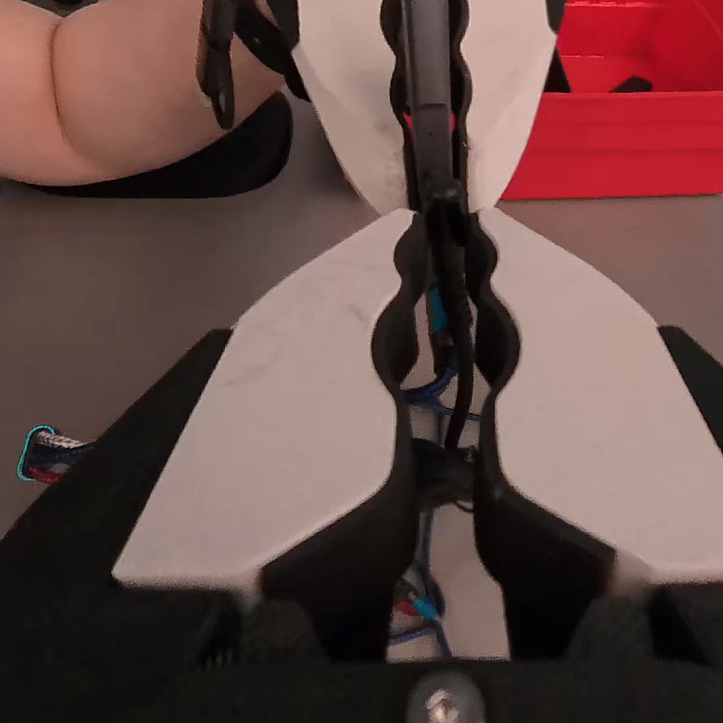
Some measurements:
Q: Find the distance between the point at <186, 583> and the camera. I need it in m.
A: ~0.071 meters
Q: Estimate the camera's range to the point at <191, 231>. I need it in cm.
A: ~44.8 centimeters
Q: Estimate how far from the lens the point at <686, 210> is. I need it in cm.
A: ~44.7 centimeters
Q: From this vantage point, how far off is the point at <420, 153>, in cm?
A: ~14.0 centimeters
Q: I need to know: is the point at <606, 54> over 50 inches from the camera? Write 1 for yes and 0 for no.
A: 0
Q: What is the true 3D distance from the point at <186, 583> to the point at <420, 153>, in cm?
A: ~10.1 centimeters
